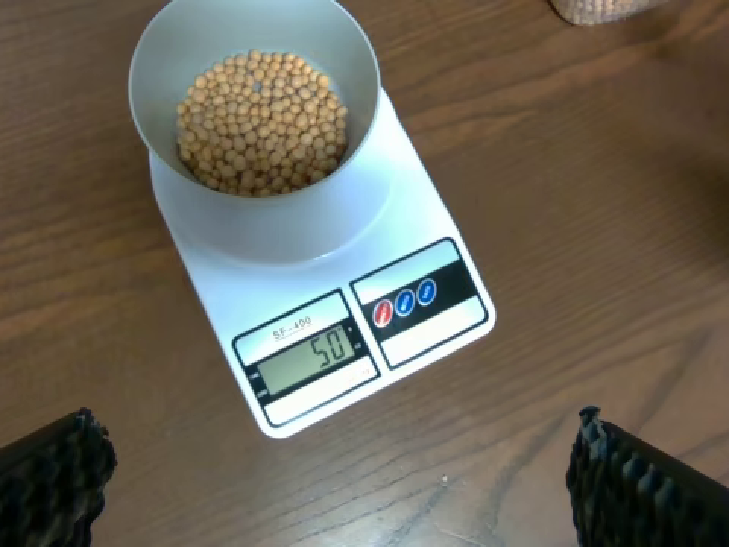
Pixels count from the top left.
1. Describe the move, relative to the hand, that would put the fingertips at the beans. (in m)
left by 0.045, up by 0.027 and forward by 0.207
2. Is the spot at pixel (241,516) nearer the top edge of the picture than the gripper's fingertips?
no
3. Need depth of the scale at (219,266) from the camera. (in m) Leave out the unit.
0.277
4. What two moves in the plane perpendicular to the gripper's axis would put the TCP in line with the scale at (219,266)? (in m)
left by 0.070 and down by 0.046
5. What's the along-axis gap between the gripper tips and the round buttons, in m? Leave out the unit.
0.180
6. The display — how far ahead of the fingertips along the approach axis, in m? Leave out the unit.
0.160
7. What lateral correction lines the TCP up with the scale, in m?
left by 0.070
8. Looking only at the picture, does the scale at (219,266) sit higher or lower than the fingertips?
higher
